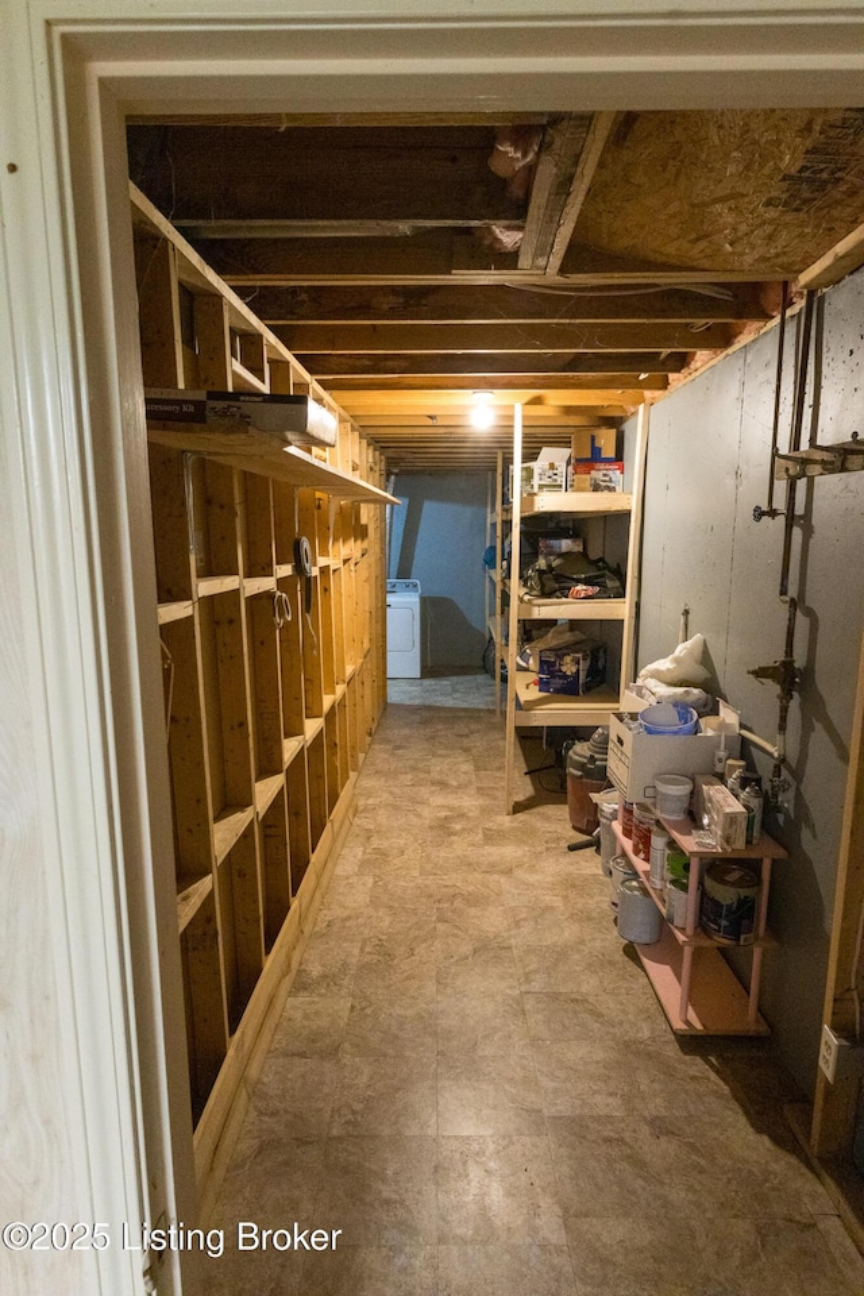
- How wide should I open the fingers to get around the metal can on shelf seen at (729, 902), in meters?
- 0.15 meters
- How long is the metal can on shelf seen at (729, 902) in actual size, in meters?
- 0.21 meters
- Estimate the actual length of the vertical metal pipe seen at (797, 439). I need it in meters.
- 0.75 meters
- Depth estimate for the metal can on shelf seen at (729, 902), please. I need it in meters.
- 1.92 meters
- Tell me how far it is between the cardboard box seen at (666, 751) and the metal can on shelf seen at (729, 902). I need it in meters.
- 0.44 meters
